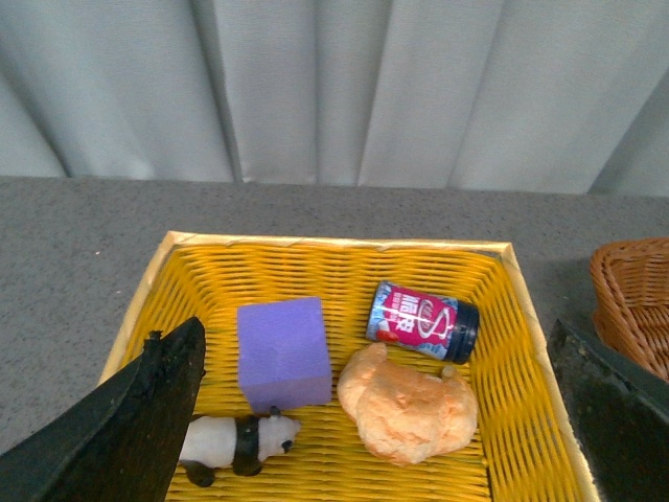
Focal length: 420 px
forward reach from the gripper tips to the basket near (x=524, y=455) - 9 centimeters.
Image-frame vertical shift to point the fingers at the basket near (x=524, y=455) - Down.
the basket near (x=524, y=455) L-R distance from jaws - Right by 11 centimeters.
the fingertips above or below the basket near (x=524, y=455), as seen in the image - Above.
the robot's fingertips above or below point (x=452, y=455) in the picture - Above.
